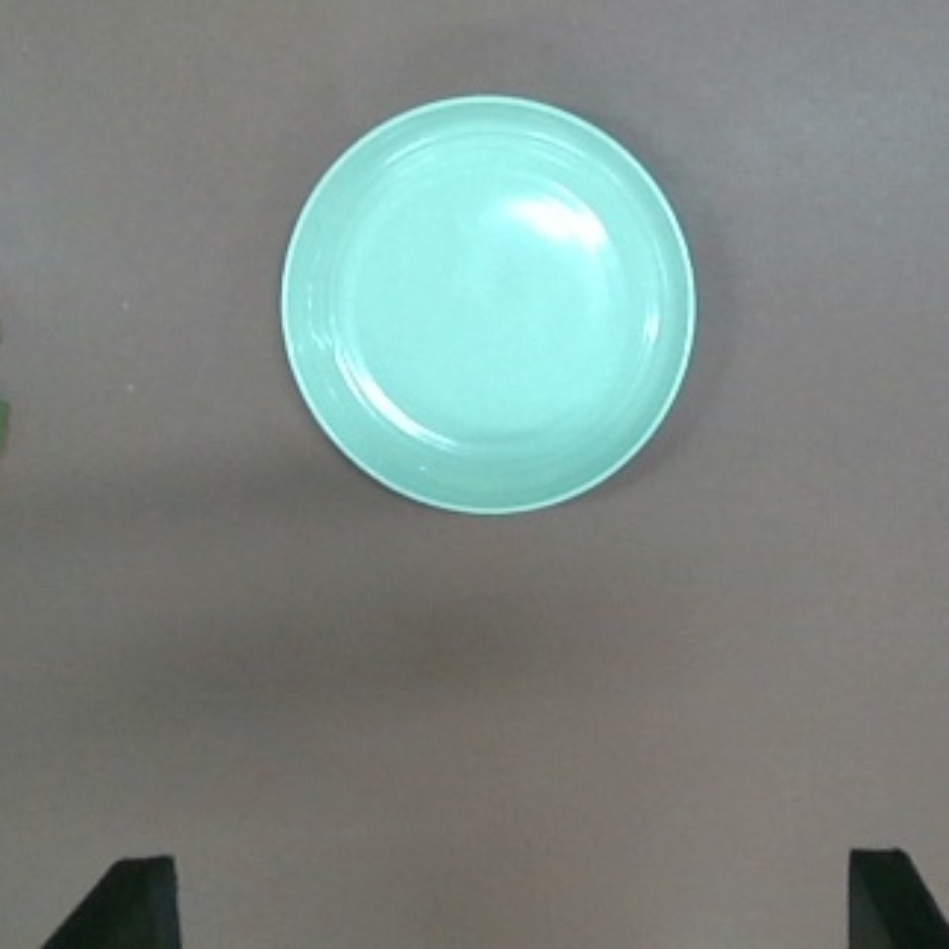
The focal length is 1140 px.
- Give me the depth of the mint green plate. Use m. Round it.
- 0.56 m
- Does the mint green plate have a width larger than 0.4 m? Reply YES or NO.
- NO
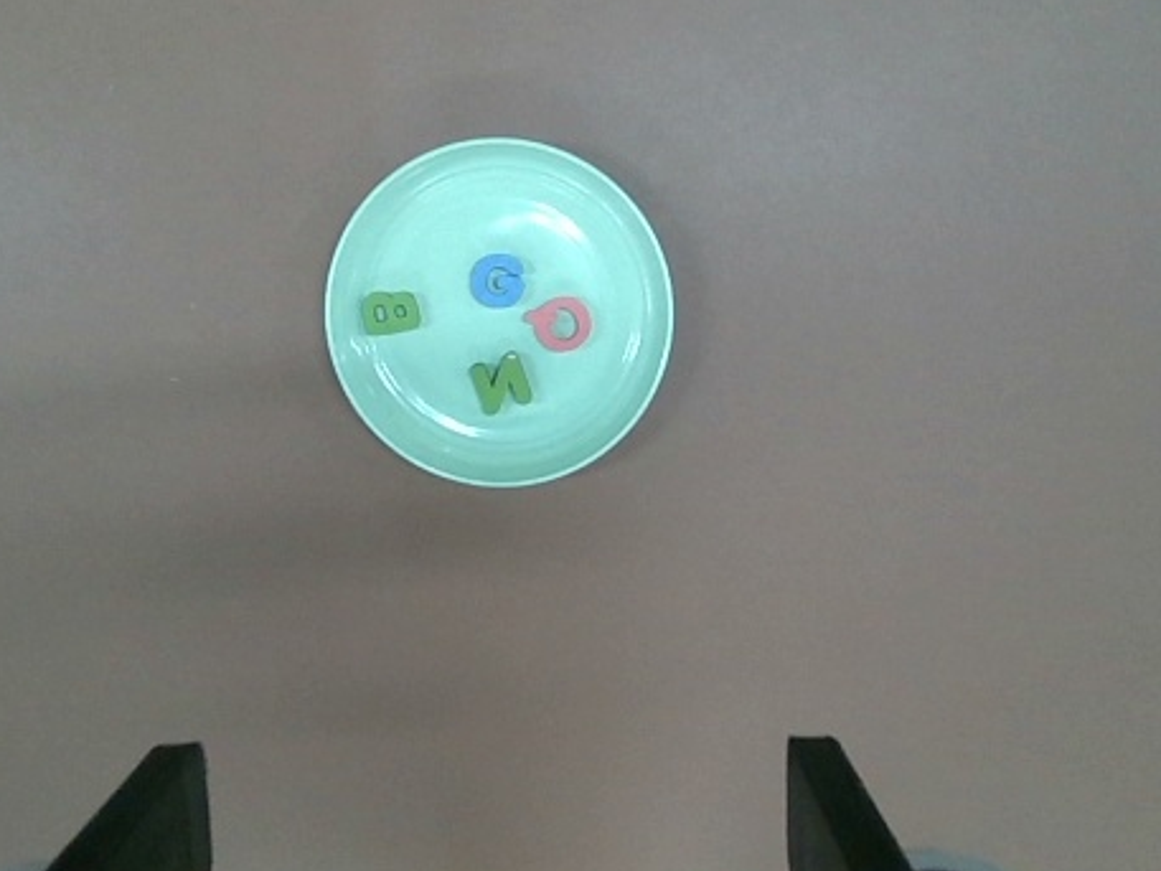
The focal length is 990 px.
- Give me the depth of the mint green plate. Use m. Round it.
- 0.58 m
